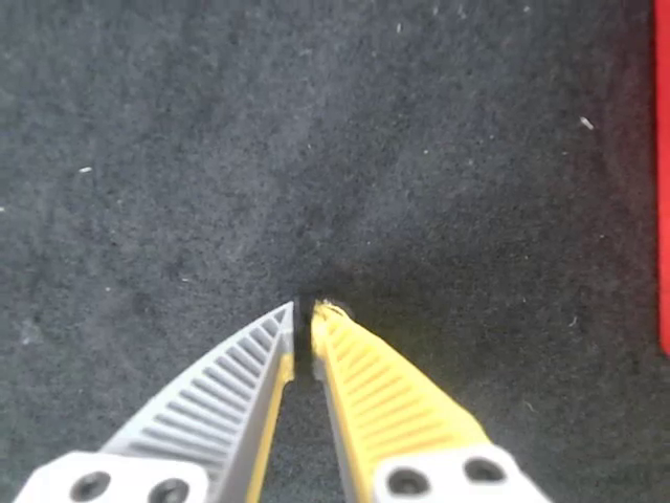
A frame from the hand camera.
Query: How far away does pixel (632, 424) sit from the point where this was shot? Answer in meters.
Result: 0.142 meters.
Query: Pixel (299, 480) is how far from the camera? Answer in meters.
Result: 0.147 meters.
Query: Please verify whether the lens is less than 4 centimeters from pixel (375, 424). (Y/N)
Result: N.
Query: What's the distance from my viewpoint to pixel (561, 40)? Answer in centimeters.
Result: 10.8 centimeters.
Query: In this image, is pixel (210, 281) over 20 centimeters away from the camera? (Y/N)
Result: N.
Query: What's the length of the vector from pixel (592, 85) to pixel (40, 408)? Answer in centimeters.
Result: 16.9 centimeters.
